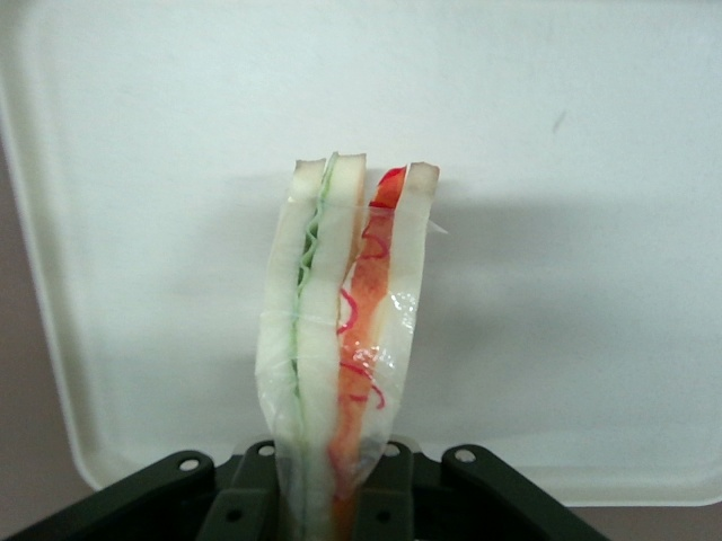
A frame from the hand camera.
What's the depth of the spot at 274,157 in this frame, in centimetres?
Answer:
20.2
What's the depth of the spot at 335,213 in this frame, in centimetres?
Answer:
12.9
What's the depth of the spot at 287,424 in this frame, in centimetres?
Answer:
10.8
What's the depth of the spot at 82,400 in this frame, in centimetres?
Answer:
23.6
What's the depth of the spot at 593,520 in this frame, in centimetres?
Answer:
25.4
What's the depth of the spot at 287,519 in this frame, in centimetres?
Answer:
10.3
